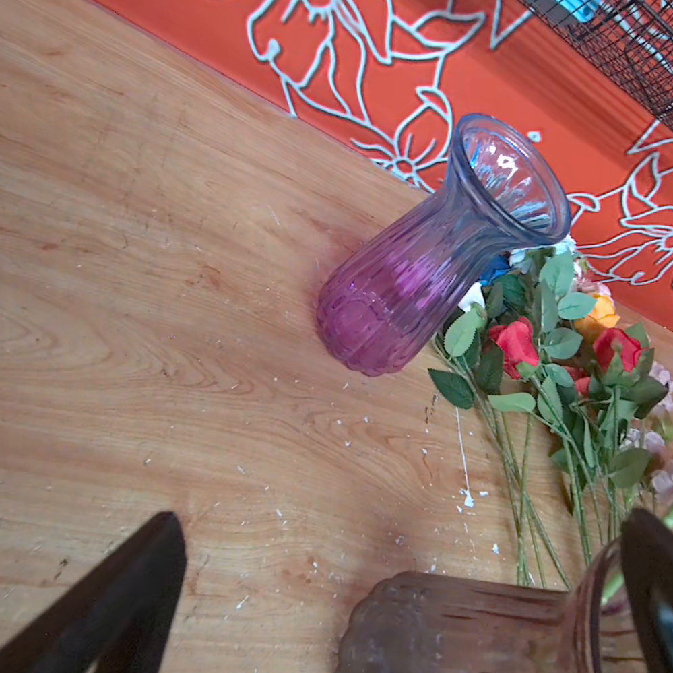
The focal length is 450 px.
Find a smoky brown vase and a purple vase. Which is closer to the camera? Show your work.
Smoky brown vase: at (440, 633), depth ≈ 24.0 cm
Purple vase: at (395, 291), depth ≈ 34.9 cm
Comparison: 24.0 < 34.9
Answer: smoky brown vase
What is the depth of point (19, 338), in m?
0.293
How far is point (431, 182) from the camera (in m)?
0.649
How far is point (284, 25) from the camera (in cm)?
50.4
